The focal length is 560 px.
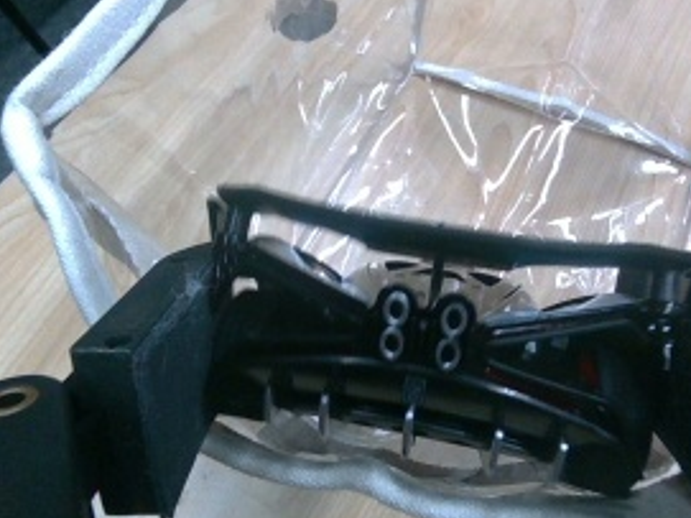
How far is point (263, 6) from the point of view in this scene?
41.0 centimetres

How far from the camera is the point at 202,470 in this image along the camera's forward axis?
0.268 meters

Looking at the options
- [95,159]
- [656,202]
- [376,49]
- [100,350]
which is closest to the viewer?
[100,350]

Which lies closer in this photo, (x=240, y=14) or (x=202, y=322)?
(x=202, y=322)

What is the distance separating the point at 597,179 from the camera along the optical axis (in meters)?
0.328

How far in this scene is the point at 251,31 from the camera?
1.309 ft

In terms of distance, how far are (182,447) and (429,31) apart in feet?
1.218

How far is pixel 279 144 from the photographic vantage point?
35.3 centimetres

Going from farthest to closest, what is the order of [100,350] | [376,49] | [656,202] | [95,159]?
1. [376,49]
2. [95,159]
3. [656,202]
4. [100,350]

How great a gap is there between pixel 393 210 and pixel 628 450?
25.3cm

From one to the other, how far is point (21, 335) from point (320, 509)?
0.185 m

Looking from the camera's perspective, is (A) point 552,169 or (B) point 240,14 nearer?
(A) point 552,169

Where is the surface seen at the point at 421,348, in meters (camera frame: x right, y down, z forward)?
(0.011, 0.013, 0.081)

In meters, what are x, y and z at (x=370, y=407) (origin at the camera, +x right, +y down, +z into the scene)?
(0.004, 0.023, 0.085)

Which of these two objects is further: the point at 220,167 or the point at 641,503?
the point at 220,167

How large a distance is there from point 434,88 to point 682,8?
0.651 feet

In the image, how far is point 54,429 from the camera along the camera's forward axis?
6.2 centimetres

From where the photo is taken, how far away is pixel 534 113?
353mm

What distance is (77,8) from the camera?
4.293 ft

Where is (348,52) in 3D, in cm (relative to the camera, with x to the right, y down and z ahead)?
(0.2, -14.4, 38.5)

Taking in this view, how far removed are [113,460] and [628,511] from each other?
0.076 m

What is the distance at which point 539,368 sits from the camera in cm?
8.2
